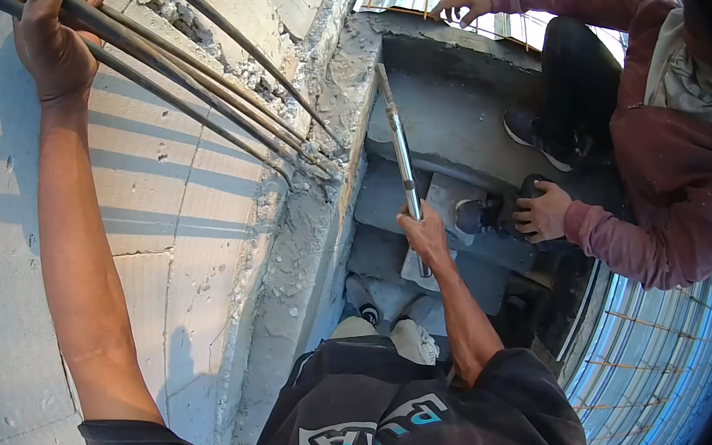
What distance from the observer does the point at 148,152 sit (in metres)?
0.26

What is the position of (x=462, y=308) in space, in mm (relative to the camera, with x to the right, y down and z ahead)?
(177, 139, 412)

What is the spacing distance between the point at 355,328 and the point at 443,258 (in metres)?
0.57

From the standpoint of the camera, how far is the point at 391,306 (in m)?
1.28

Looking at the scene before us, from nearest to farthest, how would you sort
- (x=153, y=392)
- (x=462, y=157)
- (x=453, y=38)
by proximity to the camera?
(x=153, y=392), (x=453, y=38), (x=462, y=157)

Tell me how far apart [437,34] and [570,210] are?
0.56m

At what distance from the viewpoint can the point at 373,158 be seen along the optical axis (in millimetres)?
966

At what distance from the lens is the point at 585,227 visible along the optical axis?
33.6 cm

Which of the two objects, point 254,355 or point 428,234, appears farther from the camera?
point 254,355

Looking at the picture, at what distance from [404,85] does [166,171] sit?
2.358ft

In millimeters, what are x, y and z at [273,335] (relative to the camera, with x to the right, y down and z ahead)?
(-220, 306, 672)

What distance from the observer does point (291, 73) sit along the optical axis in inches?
20.93

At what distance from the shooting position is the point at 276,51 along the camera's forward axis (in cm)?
44.1

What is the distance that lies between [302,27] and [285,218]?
469mm

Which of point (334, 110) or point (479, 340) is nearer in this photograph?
point (479, 340)

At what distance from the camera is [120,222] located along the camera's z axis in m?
0.24

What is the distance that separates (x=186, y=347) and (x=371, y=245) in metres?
0.83

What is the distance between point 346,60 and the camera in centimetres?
65.2

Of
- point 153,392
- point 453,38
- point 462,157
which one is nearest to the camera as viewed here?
point 153,392

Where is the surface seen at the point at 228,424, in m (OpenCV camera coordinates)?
(-0.389, 0.643, 0.621)

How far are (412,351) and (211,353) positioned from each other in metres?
0.50

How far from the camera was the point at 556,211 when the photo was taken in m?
0.39
